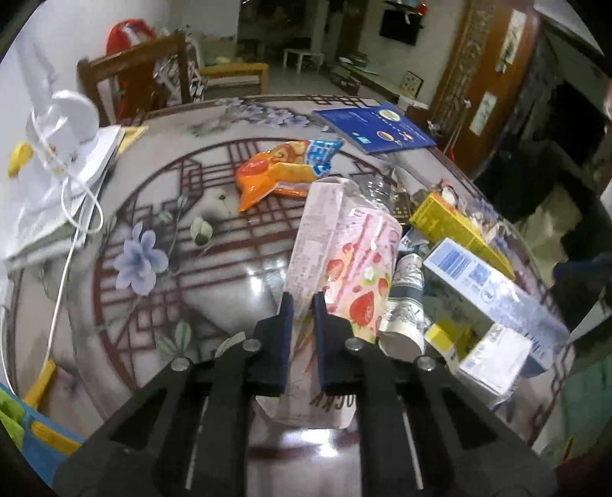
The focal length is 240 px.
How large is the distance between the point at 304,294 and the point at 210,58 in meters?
3.259

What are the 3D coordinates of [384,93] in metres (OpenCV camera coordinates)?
(0.984, -1.803, 2.369)

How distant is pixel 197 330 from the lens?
0.180 meters

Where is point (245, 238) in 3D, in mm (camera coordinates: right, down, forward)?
(-63, -1, 246)

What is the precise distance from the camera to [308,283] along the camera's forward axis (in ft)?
0.416

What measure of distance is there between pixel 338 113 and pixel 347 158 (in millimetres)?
176

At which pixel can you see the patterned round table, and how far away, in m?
(172, 306), 0.188 m

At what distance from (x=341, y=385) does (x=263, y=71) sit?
199.6 cm

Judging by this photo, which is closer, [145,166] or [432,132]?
[145,166]

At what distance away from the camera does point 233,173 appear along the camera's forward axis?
30.9cm

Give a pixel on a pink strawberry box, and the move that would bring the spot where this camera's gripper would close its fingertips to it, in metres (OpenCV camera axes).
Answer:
(344, 249), offset (0.024, -0.029, 0.005)

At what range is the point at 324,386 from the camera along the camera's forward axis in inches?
2.59

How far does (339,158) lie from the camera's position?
36.9 centimetres

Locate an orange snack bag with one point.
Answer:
(283, 172)

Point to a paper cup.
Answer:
(406, 306)

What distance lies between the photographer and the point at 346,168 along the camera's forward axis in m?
0.354

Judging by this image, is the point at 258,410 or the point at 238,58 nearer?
the point at 258,410

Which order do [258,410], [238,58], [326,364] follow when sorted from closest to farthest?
[326,364] < [258,410] < [238,58]

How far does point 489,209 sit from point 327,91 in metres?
3.218

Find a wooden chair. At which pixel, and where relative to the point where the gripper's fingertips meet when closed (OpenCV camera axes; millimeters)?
(130, 84), offset (-575, -549, 357)

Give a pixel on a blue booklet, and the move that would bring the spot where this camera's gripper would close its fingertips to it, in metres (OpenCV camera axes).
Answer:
(375, 126), offset (0.158, -0.284, 0.331)

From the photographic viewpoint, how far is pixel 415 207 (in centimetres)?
29.4

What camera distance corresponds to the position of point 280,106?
19.05 inches
